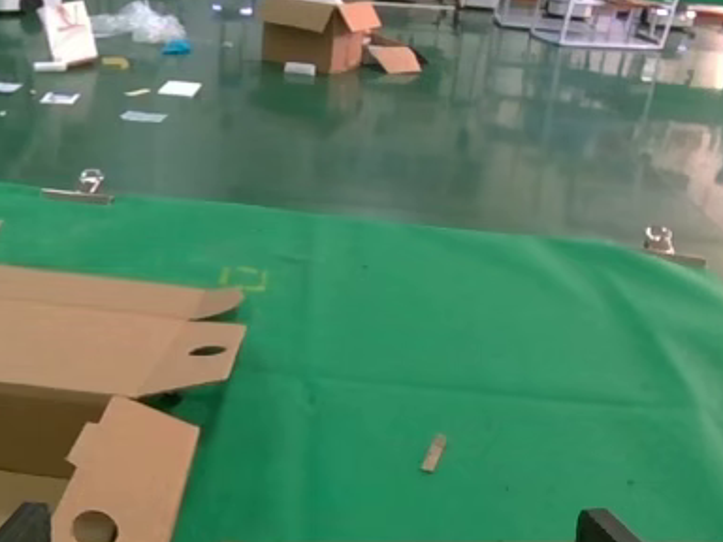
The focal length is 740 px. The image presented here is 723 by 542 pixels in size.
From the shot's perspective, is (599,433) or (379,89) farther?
(379,89)

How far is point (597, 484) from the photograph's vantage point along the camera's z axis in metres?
0.463

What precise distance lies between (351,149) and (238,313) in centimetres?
257.5

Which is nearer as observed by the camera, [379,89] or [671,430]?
[671,430]

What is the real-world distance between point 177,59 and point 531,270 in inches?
145.04

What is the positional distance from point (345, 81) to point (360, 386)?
3.591 meters

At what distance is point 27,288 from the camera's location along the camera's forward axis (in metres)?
0.559

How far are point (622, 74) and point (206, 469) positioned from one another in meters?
4.539

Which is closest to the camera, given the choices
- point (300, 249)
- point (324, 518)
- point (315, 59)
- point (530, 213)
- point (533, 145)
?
point (324, 518)

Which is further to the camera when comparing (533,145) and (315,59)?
(315,59)

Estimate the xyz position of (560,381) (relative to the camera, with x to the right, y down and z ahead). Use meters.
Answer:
(0.138, 0.077, 0.550)

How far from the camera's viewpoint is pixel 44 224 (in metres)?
0.667

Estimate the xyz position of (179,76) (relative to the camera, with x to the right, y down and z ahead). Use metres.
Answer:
(-0.947, -1.017, 3.711)

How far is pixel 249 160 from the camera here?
2887 millimetres

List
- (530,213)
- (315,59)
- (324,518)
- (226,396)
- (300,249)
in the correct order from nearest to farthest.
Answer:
(324,518) < (226,396) < (300,249) < (530,213) < (315,59)

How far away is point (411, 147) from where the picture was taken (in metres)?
3.168

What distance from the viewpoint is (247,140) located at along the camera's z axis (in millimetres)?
3068

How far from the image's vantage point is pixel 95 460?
33.8 centimetres

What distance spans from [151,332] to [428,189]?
237.1 centimetres

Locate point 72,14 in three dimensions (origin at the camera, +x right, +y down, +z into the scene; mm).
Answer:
(-1534, -1366, 3678)

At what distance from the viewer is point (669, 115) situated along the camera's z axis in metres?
3.874

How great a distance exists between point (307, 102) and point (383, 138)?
1.776 feet

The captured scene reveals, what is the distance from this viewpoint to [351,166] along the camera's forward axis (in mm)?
2932
